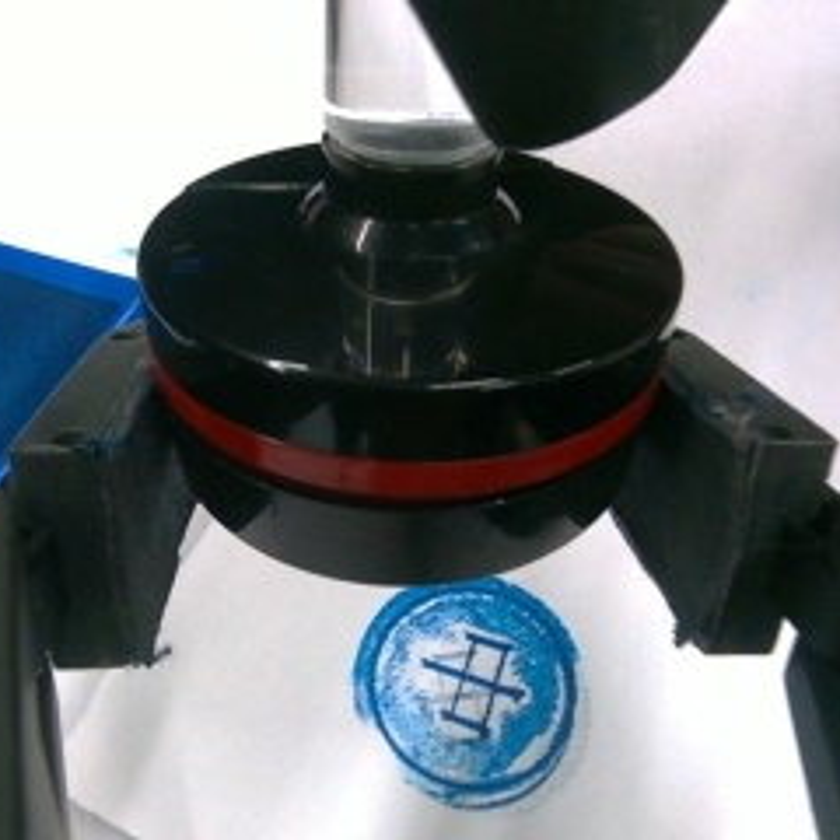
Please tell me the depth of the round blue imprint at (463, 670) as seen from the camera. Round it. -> roughly 15 centimeters
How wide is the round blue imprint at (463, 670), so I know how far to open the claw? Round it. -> roughly 4 centimeters
